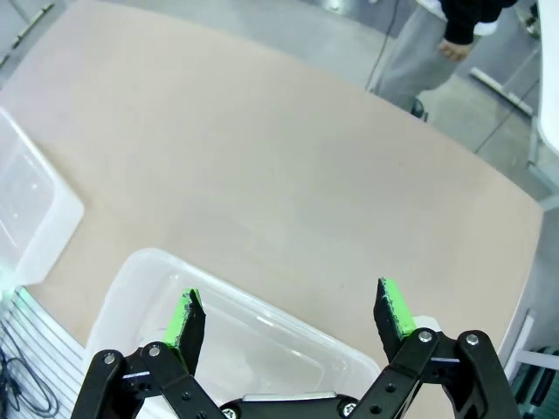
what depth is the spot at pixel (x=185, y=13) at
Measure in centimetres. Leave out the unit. 157.4
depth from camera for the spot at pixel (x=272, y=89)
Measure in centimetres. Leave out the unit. 48.9
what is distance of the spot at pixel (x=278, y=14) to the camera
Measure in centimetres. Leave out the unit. 154.8
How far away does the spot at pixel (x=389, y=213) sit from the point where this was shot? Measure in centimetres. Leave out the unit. 44.4
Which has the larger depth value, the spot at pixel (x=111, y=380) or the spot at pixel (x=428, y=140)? spot at pixel (x=428, y=140)
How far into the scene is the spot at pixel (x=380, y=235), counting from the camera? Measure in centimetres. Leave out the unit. 43.8
